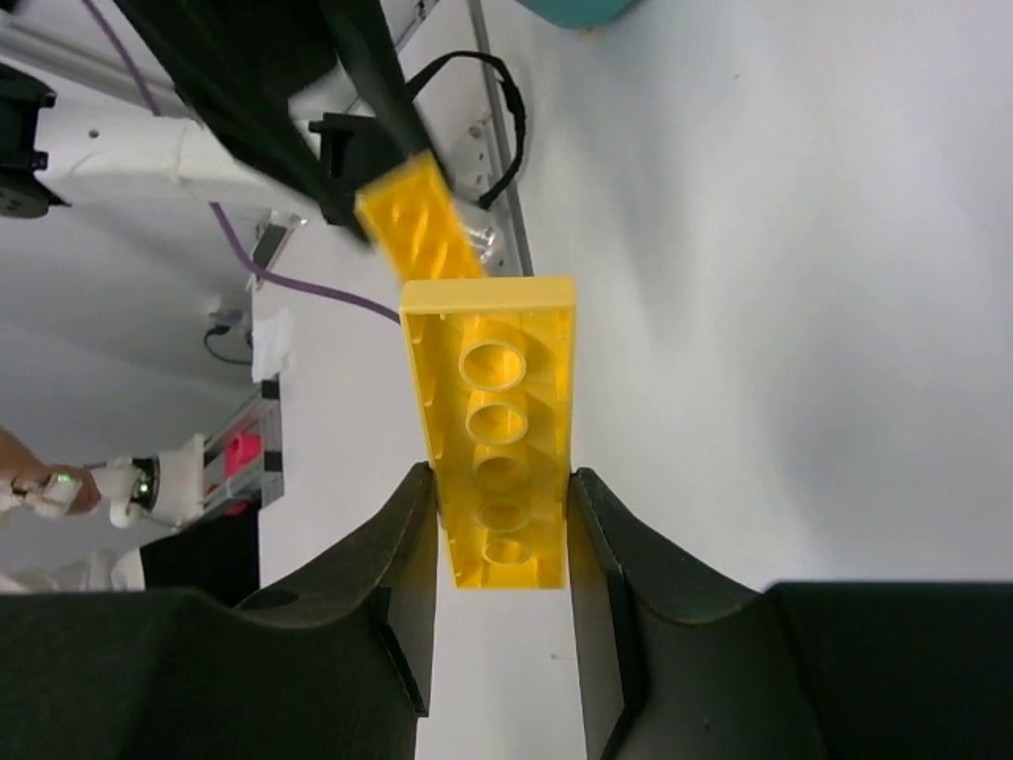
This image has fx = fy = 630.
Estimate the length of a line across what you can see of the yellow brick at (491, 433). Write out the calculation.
Physical size ≈ 3.1 cm
Opposite edges: (424, 433), (569, 433)
Apparent size = 569 - 424 = 145 px
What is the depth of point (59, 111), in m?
0.444
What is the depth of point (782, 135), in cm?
37.9
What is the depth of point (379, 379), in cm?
69.6
